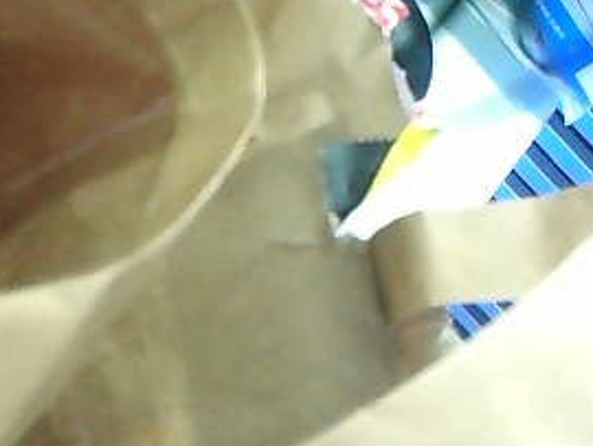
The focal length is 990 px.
### i need the depth for point <585, 18>
The camera is 25.3 inches from point <585, 18>.

### What's the camera's distance to point <471, 143>?
Somewhere near 25.1 inches.

### Point <541, 12> — depth?
Its depth is about 26.0 inches.

### I want to know how far point <495, 84> is from the camera.
It's about 26.5 inches away.

### So is point <493, 7> further from the camera than 20 inches, would you say? Reply YES or NO.
YES

